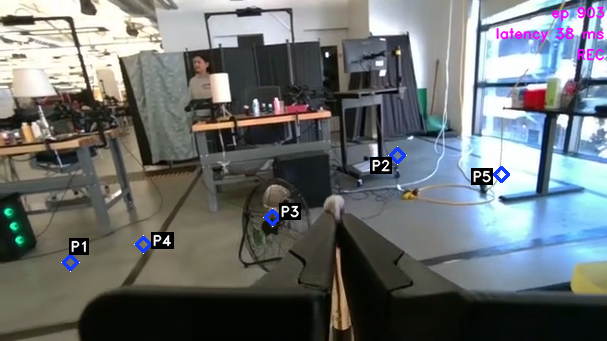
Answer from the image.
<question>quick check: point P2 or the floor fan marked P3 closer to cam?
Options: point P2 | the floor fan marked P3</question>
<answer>the floor fan marked P3</answer>
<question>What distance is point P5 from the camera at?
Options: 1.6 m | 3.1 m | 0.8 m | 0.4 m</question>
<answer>3.1 m</answer>
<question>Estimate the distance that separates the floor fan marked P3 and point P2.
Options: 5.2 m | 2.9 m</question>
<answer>2.9 m</answer>
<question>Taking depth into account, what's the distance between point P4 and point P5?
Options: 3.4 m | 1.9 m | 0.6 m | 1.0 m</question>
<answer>3.4 m</answer>
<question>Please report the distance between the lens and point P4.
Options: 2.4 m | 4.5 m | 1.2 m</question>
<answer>2.4 m</answer>
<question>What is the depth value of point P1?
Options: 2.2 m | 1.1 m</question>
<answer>2.2 m</answer>
